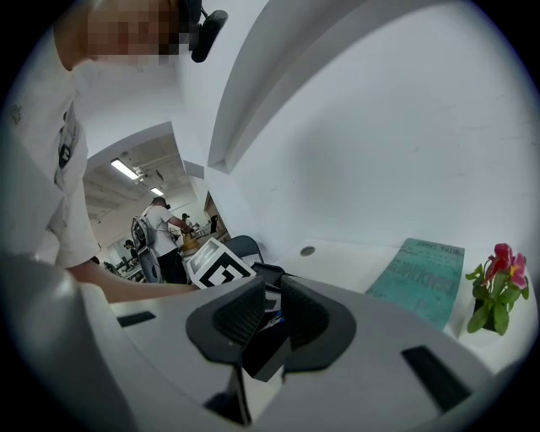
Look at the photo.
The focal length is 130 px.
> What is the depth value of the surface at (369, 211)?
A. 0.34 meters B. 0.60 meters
A.
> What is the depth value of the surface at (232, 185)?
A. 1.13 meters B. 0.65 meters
A.
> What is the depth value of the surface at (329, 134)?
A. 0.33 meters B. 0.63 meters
A.
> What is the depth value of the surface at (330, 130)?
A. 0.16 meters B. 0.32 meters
B.
